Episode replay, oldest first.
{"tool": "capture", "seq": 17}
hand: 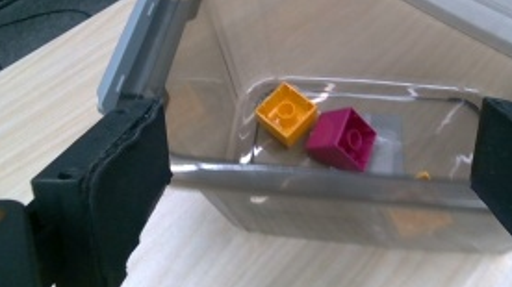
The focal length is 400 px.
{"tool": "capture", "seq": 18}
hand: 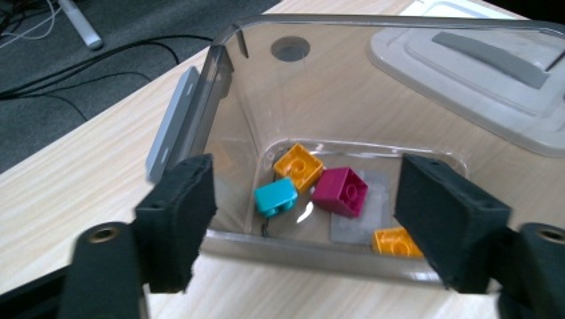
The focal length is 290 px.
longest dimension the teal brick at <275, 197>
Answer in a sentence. Physically, the teal brick at <275, 197> is about 36 mm in length.
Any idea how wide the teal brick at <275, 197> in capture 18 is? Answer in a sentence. Width-wise, the teal brick at <275, 197> in capture 18 comes in at 24 mm.
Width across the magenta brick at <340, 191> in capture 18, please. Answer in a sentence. The width of the magenta brick at <340, 191> in capture 18 is 44 mm.
